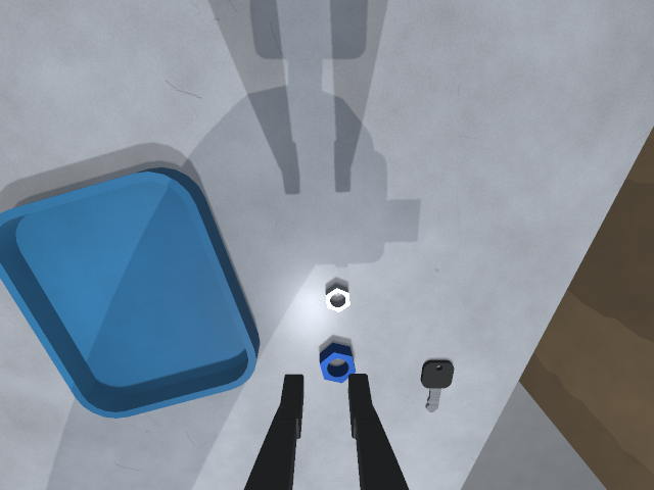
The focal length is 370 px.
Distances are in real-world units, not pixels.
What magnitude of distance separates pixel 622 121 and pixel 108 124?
254mm

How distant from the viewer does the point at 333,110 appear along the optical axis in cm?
17.7

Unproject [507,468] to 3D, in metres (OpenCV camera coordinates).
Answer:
(0.549, 0.679, 1.114)

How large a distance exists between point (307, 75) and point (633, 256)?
51.3cm

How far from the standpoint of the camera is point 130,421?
23.0 cm

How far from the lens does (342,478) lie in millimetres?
255

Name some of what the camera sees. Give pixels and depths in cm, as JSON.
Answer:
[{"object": "nut", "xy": [338, 304], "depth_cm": 20.7}, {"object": "tray", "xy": [131, 292], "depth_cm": 19.9}, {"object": "key", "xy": [436, 380], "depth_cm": 22.8}]

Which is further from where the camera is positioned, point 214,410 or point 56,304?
point 214,410

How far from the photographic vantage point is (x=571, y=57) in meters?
0.175

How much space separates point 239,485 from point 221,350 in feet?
0.364

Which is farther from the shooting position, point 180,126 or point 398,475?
point 180,126

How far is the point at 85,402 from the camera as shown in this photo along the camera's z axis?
0.204m

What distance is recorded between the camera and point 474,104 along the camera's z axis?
179 mm

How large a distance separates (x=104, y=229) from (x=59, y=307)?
0.179 feet

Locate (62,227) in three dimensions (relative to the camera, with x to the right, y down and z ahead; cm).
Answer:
(-13.4, -0.9, 18.5)

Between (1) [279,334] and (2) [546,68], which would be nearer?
(2) [546,68]

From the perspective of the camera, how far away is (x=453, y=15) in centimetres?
16.7

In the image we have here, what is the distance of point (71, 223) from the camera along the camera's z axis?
0.606 feet
